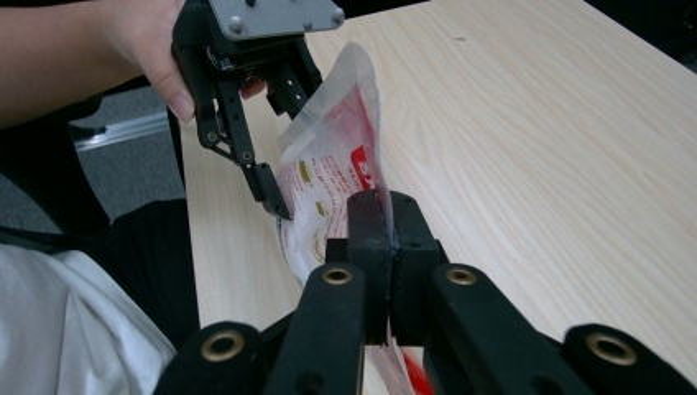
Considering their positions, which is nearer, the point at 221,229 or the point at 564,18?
the point at 221,229

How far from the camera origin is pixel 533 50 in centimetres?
45.8

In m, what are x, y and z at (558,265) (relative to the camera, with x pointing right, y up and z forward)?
(0.176, -0.056, 0.295)

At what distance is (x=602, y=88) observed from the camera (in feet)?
1.352

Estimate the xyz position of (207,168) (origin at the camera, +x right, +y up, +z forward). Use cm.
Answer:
(-14.5, 3.1, 37.2)

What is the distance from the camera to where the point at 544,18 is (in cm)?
49.6

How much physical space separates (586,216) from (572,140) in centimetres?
9.4

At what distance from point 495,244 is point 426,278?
0.257 metres

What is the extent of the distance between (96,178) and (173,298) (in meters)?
1.038

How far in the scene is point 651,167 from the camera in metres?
0.347

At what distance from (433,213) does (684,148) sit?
0.270 metres

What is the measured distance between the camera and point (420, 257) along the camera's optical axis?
0.080m

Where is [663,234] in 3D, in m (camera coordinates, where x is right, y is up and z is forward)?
(0.274, -0.031, 0.307)

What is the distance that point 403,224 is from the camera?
91 mm

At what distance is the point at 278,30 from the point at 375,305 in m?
0.145

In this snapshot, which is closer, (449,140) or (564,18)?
(449,140)

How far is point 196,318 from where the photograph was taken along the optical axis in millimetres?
367

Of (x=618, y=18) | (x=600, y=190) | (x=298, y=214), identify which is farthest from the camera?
(x=618, y=18)

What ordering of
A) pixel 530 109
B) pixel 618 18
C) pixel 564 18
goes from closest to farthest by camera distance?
pixel 530 109
pixel 564 18
pixel 618 18

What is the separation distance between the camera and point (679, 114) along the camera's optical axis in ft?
1.261

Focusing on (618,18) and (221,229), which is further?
(618,18)

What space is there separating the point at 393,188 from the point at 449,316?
0.285 metres

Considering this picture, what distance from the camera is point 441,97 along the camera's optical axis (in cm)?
41.5
